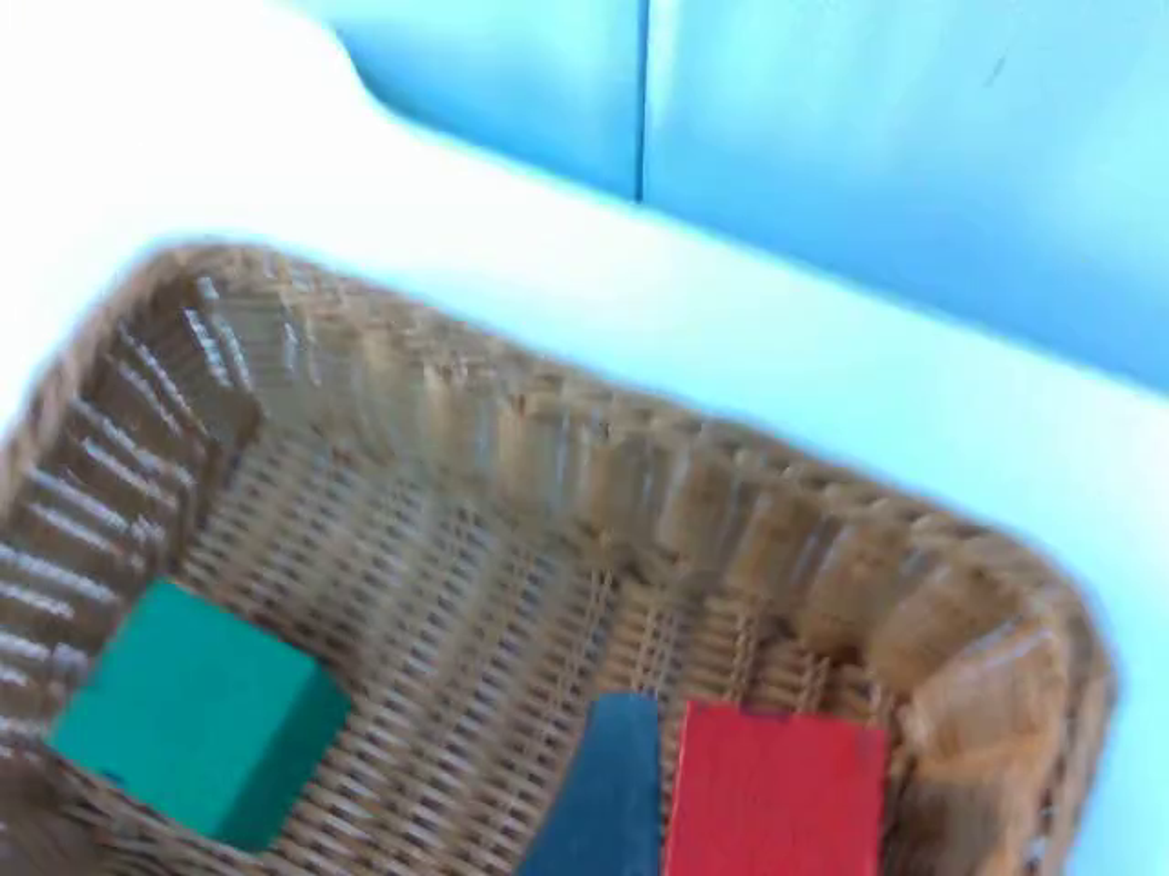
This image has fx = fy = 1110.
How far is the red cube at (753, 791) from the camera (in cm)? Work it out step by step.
Physical size ≈ 5.0 cm
Edge pixels: (674, 788), (884, 798)
Size in the image = √((884 - 674)² + (798 - 788)²) = 210 px
Distance = focal length × physical size / size in the image = 1110 × 5.0 / 210 = 26.4 cm
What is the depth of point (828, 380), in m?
0.376
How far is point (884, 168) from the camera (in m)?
0.374
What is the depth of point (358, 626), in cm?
34.0
